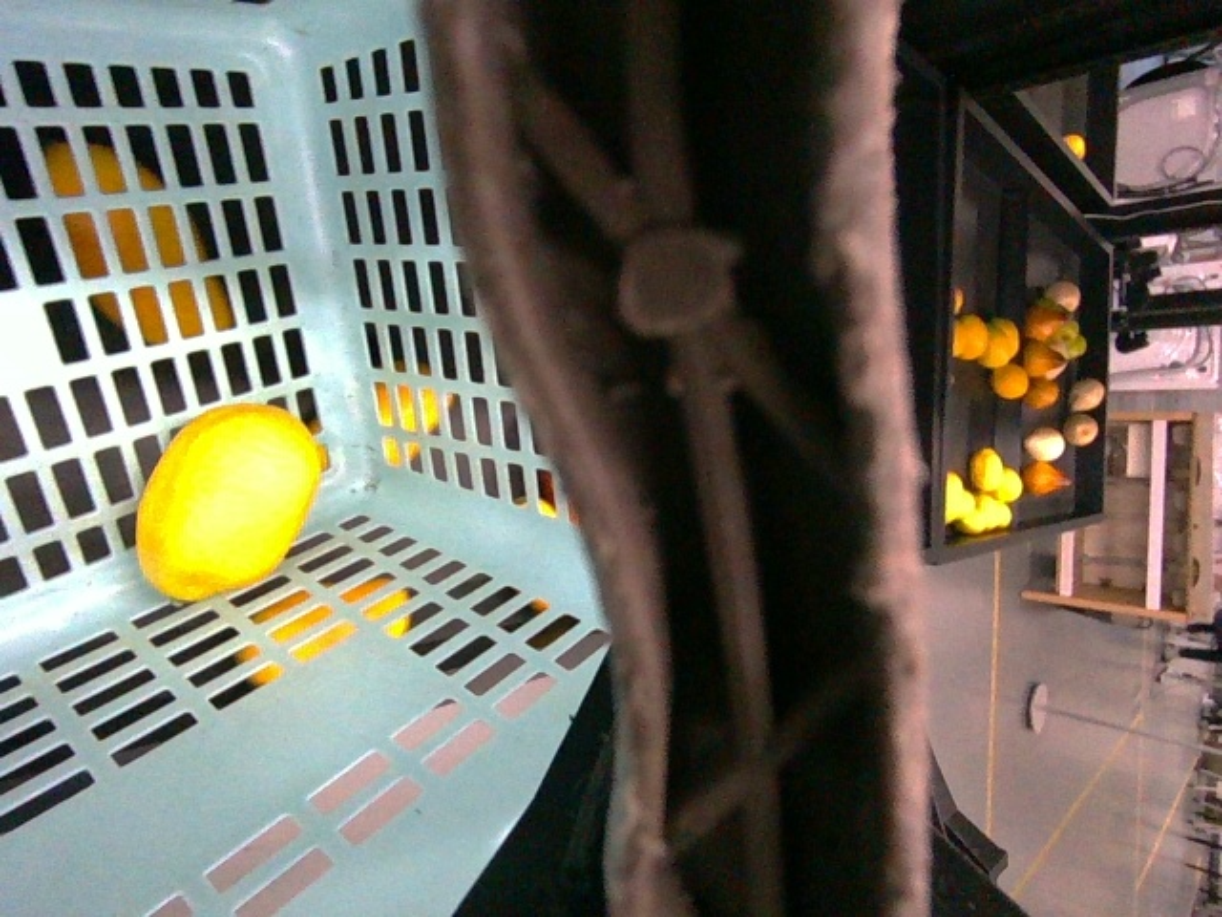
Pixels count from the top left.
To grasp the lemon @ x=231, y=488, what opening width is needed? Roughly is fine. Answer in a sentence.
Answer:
That'd be about 6 centimetres.
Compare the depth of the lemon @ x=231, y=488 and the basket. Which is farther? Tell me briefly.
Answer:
Probably the lemon.
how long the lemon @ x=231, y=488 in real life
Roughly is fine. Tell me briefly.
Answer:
Maybe 8 centimetres.
